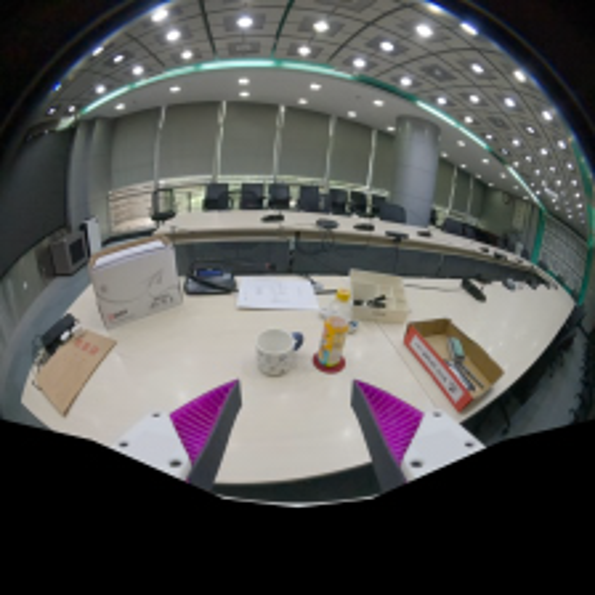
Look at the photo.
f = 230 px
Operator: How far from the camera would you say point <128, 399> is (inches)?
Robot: Looks like 15.8in.
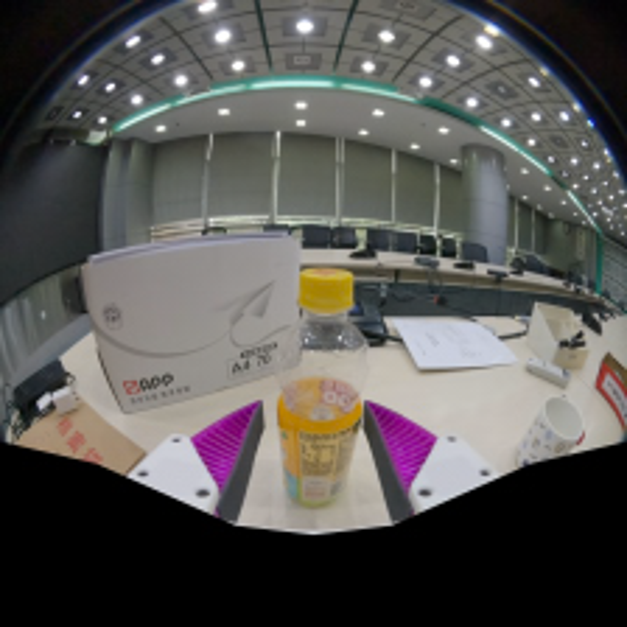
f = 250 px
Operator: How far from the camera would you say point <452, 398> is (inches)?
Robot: Looks like 12.9in.
